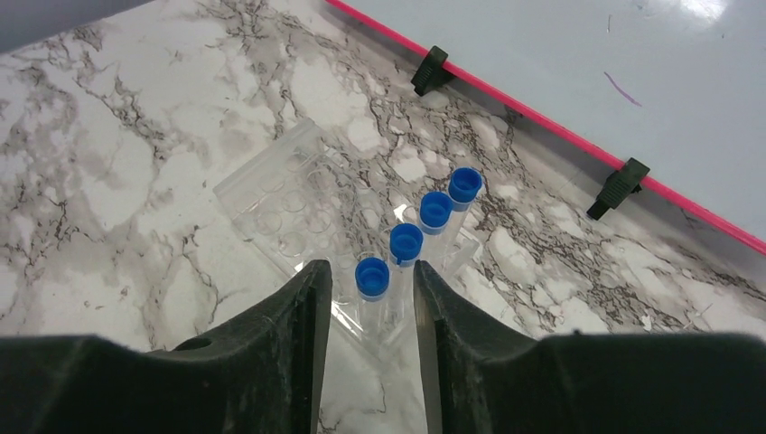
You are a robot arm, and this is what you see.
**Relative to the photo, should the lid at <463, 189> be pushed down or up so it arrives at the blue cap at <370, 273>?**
Down

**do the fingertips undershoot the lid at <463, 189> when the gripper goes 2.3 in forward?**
No

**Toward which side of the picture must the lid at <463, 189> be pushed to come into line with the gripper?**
Left

